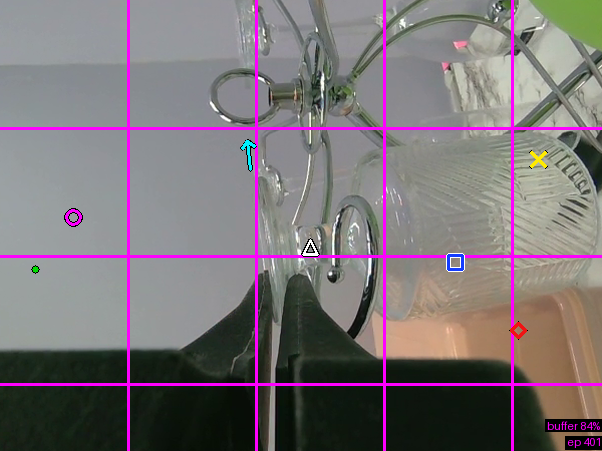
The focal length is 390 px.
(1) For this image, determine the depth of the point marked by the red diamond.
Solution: Around 11.8 inches.
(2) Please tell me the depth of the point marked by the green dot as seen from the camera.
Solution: 19.6 inches.
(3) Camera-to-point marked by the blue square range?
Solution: About 4.9 inches.
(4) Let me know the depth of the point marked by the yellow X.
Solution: That's 5.4 inches.
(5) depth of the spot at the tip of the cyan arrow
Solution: It's 22.9 inches away.
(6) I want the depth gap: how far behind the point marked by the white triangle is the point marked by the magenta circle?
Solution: Approximately 15.0 inches.
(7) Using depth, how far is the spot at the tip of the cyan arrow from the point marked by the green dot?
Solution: I'd say 12.9 inches.
